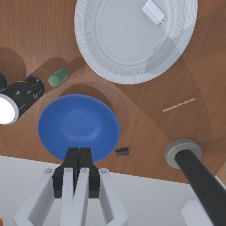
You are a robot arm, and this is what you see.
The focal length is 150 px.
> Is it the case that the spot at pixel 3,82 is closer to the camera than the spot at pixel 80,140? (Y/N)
Y
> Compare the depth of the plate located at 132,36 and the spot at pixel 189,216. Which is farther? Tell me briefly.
Probably the spot at pixel 189,216.
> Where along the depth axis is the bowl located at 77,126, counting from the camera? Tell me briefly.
About 0.374m.
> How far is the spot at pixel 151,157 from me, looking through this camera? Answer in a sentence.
It's 0.444m away.
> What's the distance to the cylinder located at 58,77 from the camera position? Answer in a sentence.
The depth is 0.248m.
